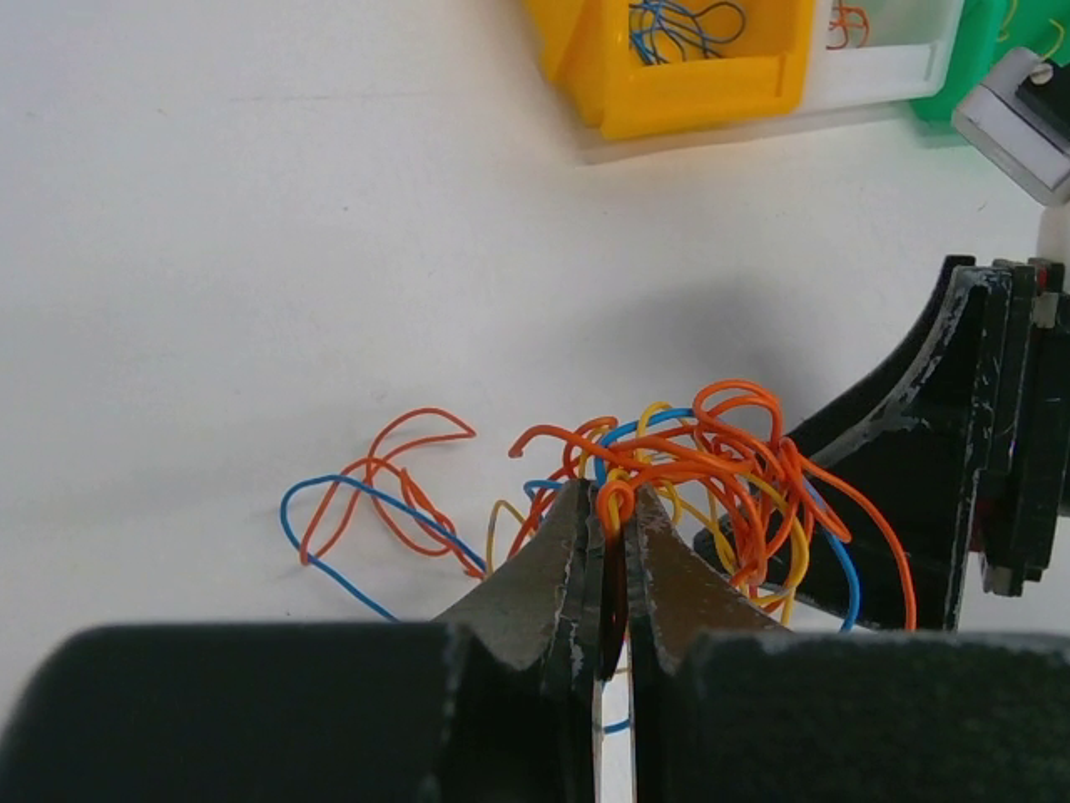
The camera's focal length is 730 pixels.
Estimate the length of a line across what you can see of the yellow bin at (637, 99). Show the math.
Actual span ≈ 13.0 cm
Edge pixels: (544, 70), (806, 70)
Span in pixels = 806 - 544 = 262 px
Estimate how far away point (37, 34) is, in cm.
27.1
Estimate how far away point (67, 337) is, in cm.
23.9
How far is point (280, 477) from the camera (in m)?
0.25
